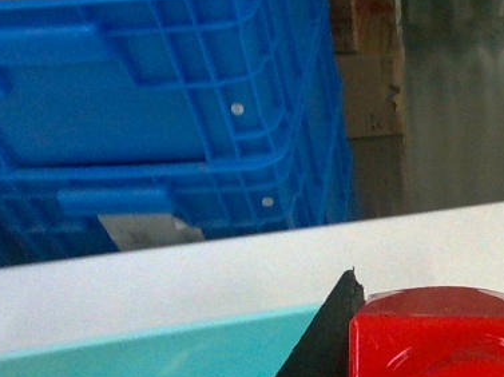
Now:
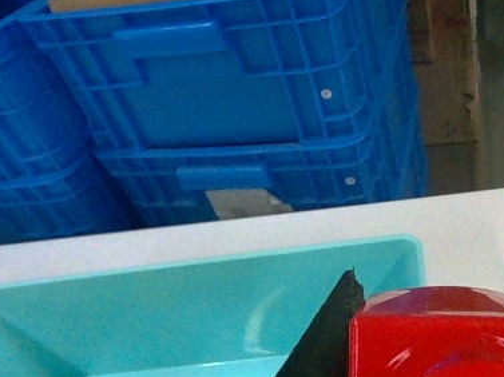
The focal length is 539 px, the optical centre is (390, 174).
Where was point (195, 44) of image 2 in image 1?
[71, 52]
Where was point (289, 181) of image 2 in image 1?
[197, 204]
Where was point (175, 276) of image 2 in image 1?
[44, 363]
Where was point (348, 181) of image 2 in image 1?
[265, 202]
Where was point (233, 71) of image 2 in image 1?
[122, 82]
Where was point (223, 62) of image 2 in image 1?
[109, 71]
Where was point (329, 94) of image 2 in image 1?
[241, 109]
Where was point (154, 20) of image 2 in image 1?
[14, 20]
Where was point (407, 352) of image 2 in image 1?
moved
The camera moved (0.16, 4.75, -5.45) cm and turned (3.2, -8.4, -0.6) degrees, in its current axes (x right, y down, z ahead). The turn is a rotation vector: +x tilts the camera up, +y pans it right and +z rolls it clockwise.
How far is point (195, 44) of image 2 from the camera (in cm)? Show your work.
In image 1: (71, 52)
Lens distortion: small
Corrected for the turn = (71, 52) rotated by (-3.2, 8.4, 0.6) degrees = (174, 88)
Disparity in y = 88 - 44 = 44 px
Pixels from centre = 88 - 174 = -86 px
Depth = (focal length · move down - pixels from centre · move ahead) / disparity = (539 · 4.75 - (-86) · (-5.45)) / 44 = (2560.25 - 468.7) / 44 = 2091.55 / 44 = 47.5 cm
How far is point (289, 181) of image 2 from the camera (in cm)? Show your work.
In image 1: (197, 204)
Lens distortion: small
Corrected for the turn = (197, 204) rotated by (-3.2, 8.4, 0.6) degrees = (281, 231)
Disparity in y = 231 - 181 = 50 px
Pixels from centre = 231 - 174 = 57 px
Depth = (focal length · move down - pixels from centre · move ahead) / disparity = (539 · 4.75 - 57 · (-5.45)) / 50 = (2560.25 - (-310.65)) / 50 = 2870.9 / 50 = 57.4 cm
